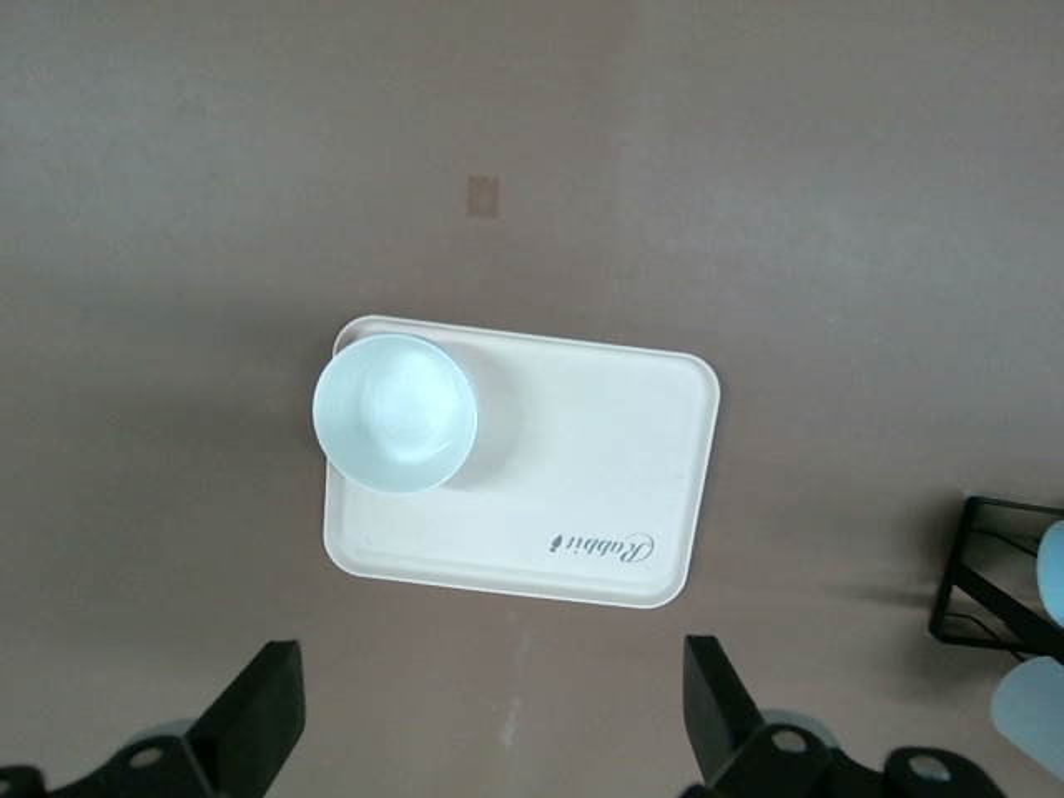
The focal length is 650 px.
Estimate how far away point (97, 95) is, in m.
0.474
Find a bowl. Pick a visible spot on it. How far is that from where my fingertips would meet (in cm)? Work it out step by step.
Where the fingertips would meet: pixel (496, 649), depth: about 16.4 cm
Bowl: pixel (396, 414), depth: about 50.7 cm
Ahead = object depth - fingertip depth = 50.7 - 16.4 = 34.3 cm
Right of the fingertips: about -10.0 cm
Down from the fingertips: about -5.5 cm
Total distance = sqrt(ahead^2 + right^2 + down^2) = sqrt(34.3^2 + (-10.0)^2 + (-5.5)^2) = 36.1 cm
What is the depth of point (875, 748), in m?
0.584
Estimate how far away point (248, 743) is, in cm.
12.1
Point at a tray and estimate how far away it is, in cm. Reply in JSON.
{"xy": [566, 482], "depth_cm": 53.3}
